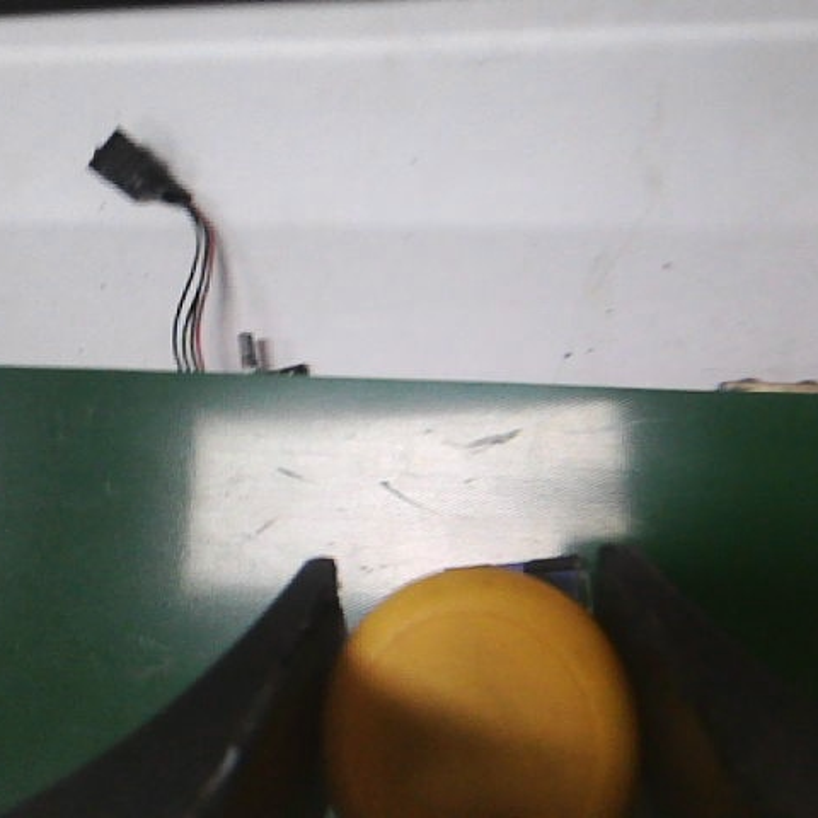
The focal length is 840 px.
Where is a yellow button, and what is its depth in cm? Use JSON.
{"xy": [481, 699], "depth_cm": 9.0}
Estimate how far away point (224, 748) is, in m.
0.07
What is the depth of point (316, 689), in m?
0.09
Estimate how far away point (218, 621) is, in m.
0.24
